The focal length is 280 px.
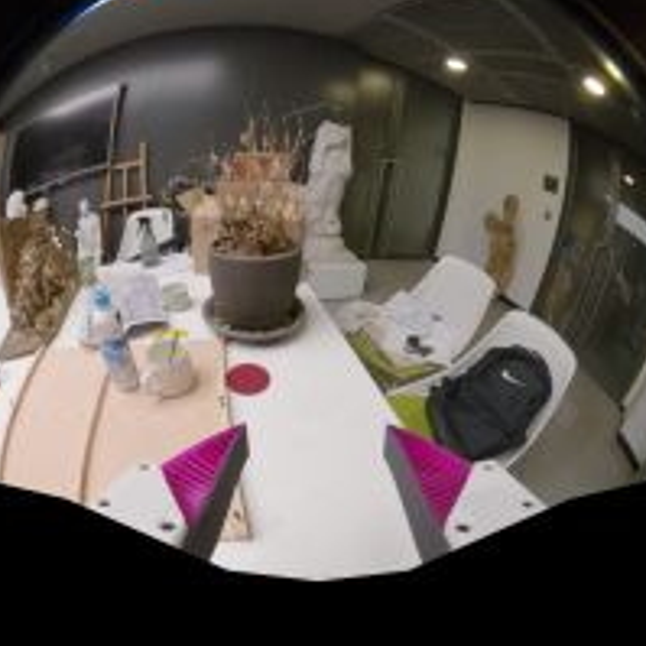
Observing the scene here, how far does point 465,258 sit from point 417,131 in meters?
1.890

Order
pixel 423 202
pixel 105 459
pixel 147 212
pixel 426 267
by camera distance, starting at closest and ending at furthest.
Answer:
pixel 105 459, pixel 147 212, pixel 423 202, pixel 426 267

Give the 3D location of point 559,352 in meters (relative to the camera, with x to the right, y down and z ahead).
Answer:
(0.834, 0.102, 0.722)

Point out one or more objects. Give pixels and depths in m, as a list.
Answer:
- white table (297,449): 0.433 m

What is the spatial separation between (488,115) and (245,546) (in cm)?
445.8

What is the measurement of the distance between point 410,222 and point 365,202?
2.591ft

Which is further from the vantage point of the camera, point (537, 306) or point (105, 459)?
point (537, 306)

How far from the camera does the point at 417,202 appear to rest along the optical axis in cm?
339.9

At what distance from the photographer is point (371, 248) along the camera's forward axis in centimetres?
353.3

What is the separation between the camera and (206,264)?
92.8cm

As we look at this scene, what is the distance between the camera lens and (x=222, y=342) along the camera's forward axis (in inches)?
24.21

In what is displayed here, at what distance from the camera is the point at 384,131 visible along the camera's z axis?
106.46 inches

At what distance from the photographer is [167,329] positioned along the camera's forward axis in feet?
2.150

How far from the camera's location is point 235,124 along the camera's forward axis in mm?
1999

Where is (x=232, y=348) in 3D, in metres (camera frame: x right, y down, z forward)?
(-0.208, 0.059, 0.627)

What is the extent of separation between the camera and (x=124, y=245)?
1.600 metres

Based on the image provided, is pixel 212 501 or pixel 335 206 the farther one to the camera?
pixel 335 206

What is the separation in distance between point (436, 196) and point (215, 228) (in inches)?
140.78
